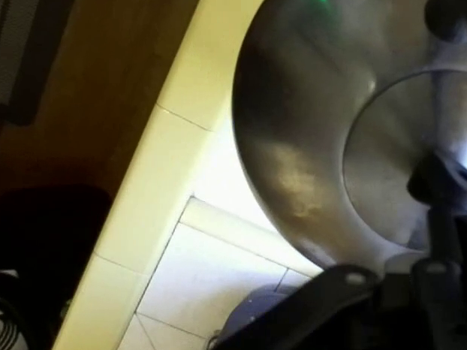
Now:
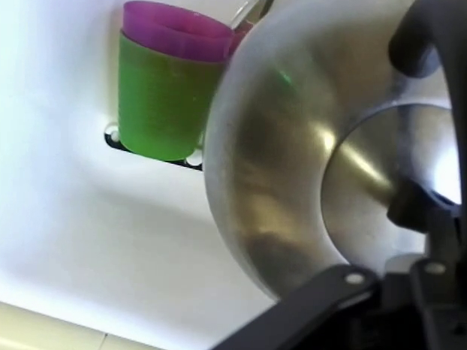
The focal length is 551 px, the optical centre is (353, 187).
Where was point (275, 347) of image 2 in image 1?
on the gripper
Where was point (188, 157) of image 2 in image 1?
hidden
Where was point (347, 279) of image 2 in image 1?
on the gripper
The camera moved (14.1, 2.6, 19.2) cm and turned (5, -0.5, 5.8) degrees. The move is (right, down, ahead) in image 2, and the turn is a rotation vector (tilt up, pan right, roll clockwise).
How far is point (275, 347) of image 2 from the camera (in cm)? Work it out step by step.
Same point in image 1: it moves with the camera, so can't triangulate
Depth by eye: about 9.9 cm
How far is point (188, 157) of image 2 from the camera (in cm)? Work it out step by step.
Same point in image 1: hidden, so can't triangulate
Depth by eye: about 44.3 cm
